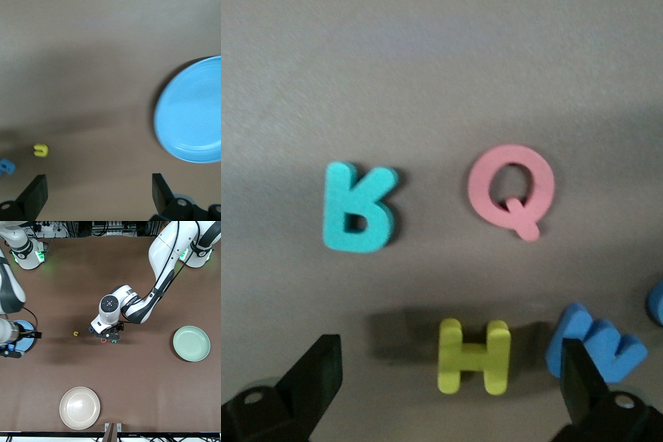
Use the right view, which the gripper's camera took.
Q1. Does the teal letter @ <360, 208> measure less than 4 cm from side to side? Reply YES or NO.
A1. YES.

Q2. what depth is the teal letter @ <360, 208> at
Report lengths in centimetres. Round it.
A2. 14 cm.

